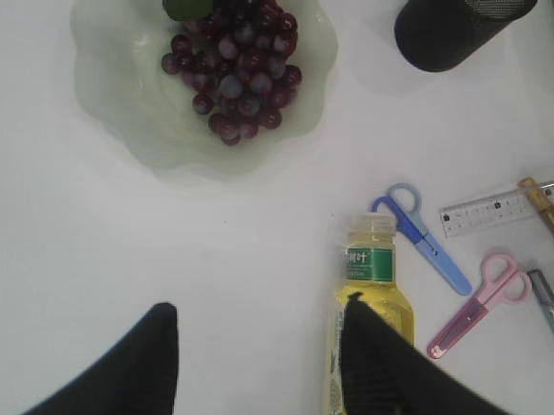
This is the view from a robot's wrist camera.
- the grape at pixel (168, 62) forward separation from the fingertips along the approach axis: 341 millimetres
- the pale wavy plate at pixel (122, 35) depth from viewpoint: 419 millimetres
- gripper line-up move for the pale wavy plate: left 120 millimetres / up 69 millimetres
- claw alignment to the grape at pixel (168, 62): left 80 millimetres / up 48 millimetres
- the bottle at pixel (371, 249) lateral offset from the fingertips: right 96 millimetres
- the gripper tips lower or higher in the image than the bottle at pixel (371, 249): lower
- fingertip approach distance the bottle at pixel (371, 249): 257 millimetres
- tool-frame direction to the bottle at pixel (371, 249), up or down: down
